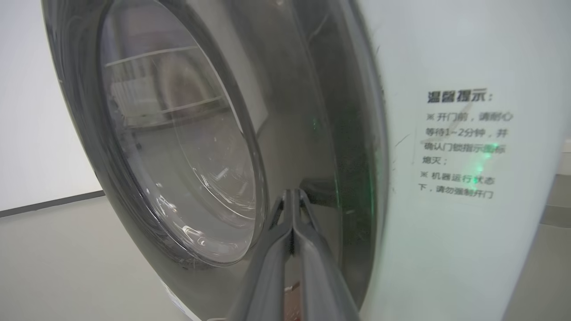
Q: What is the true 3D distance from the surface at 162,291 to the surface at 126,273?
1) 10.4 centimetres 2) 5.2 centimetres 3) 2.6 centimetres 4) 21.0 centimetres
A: 4)
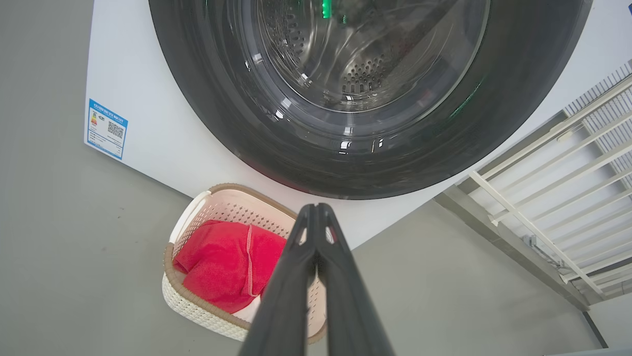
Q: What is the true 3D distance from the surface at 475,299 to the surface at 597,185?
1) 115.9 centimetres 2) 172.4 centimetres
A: 1)
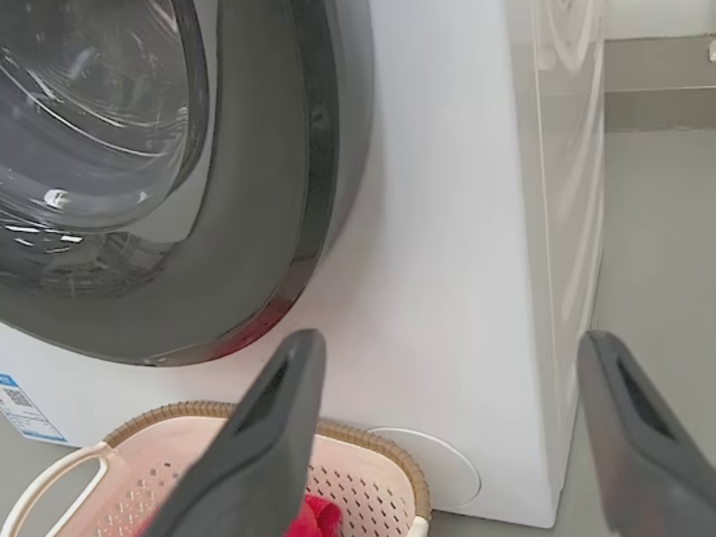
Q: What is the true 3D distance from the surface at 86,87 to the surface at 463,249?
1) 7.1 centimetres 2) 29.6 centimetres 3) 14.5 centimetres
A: 2)
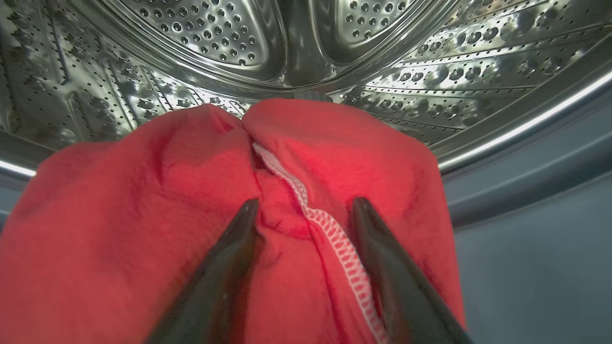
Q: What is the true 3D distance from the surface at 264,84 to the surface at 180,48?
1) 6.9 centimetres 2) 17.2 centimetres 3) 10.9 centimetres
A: 3)
